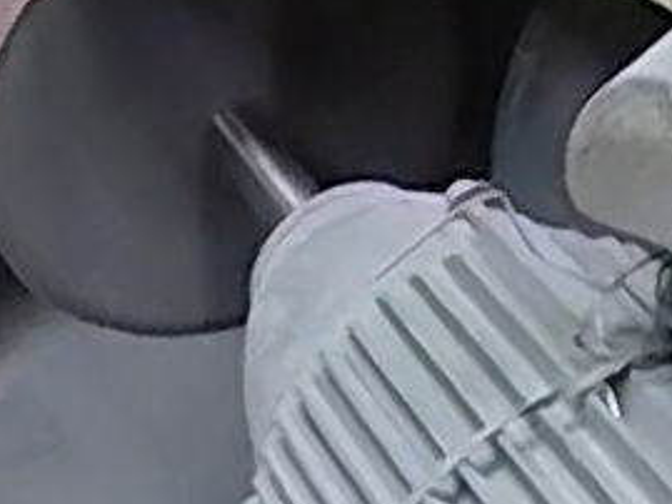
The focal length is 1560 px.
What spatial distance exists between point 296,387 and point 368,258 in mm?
67

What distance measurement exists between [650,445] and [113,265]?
20.74 inches

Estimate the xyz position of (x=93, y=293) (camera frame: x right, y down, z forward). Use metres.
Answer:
(-0.156, 0.026, 1.000)

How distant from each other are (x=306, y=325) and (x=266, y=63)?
32.4 centimetres

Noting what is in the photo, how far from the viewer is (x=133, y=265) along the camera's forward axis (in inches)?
39.16

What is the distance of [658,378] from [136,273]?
516 millimetres

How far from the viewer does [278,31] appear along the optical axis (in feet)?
3.017

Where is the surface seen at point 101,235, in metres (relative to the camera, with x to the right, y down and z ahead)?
(-0.147, -0.011, 0.972)

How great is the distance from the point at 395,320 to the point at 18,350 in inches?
42.59

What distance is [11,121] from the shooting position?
0.875 m

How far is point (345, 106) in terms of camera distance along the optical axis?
0.968 m

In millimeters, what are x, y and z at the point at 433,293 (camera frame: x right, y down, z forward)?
(37, 16, 602)

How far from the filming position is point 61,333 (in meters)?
1.609

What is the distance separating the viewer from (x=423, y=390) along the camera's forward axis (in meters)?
0.563

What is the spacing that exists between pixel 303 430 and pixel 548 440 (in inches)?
4.31

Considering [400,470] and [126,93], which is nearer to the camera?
[400,470]

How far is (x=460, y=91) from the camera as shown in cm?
98.2

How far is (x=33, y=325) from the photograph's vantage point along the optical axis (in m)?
1.609

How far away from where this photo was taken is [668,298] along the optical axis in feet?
1.763
